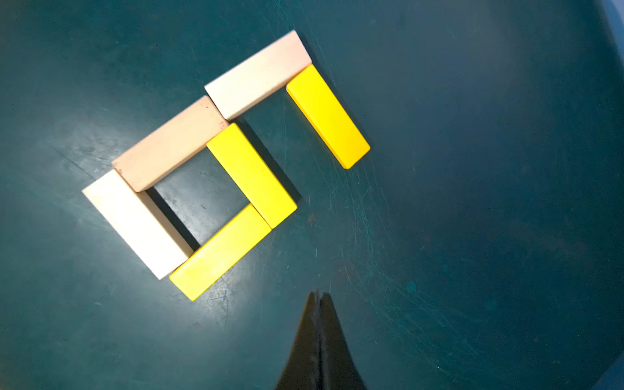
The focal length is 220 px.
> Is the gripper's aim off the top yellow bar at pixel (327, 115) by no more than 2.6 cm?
no
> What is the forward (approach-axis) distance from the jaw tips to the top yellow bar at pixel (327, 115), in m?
I'd say 0.147 m.
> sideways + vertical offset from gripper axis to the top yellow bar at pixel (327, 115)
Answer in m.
Shift 0.013 m right and 0.053 m up.
